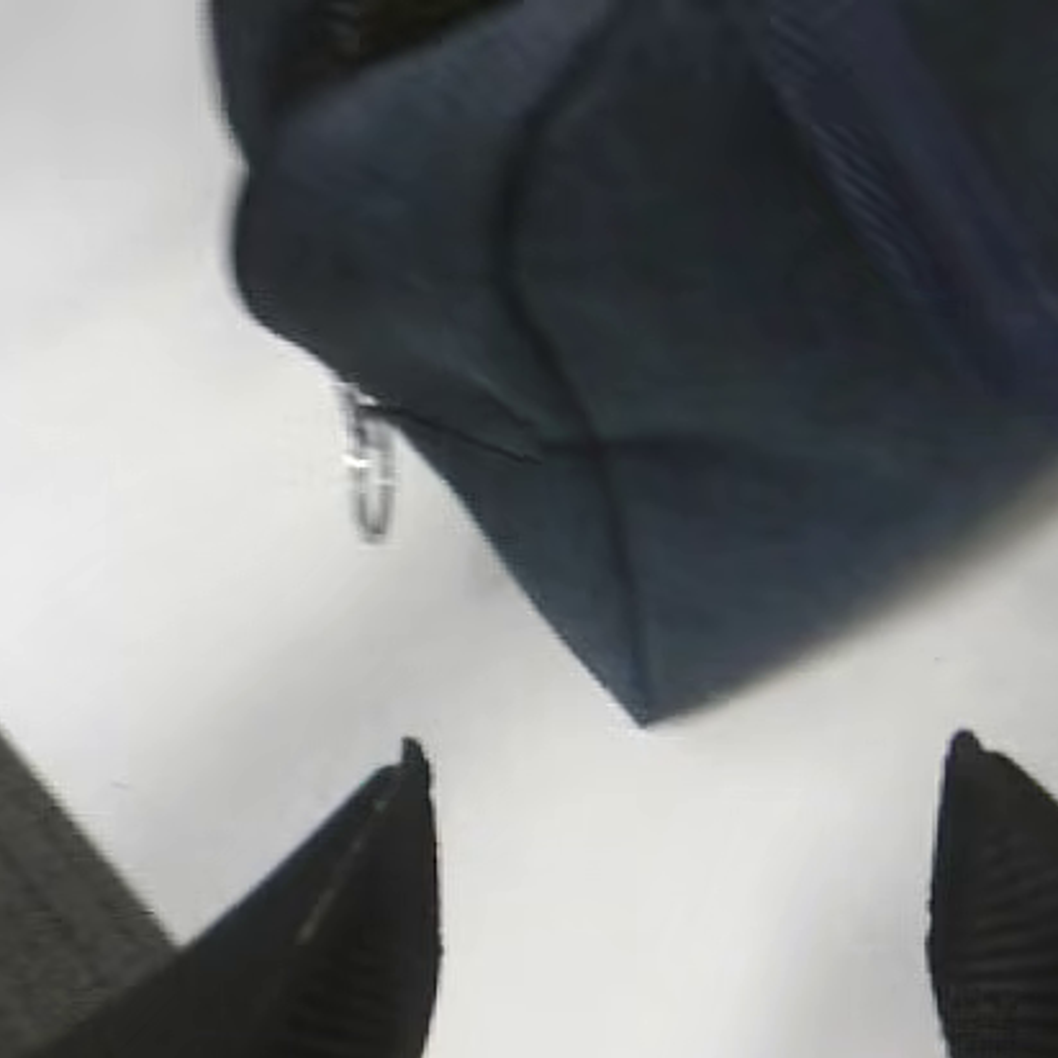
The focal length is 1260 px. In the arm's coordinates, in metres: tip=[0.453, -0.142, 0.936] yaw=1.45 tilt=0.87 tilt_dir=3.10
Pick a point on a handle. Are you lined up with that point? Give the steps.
Handle: pixel (920, 193)
Going straight down, the gripper lands at: (746, 1009)
Error right in the picture ≈ 0.031 m
Error up in the picture ≈ 0.079 m
Picture right, in the arm's axes = (cos(yaw), sin(yaw)) = (cos(1.45), sin(1.45)) = (0.121, 0.993)
Picture up, in the arm's axes = (-sin(yaw), cos(yaw)) = (-0.993, 0.121)
Move = error right × picture right + error up × picture up = 0.031 × (0.121, 0.993) + 0.079 × (-0.993, 0.121) = (-0.075, 0.040) m
New position = tip + move = (0.453, -0.142) + (-0.075, 0.040) = (0.378, -0.102) m
Distance to move = √((-0.075)² + 0.040²) = 0.085 m
Lined up (within 0.02 m)? 0.085 ≥ 0.02, so no
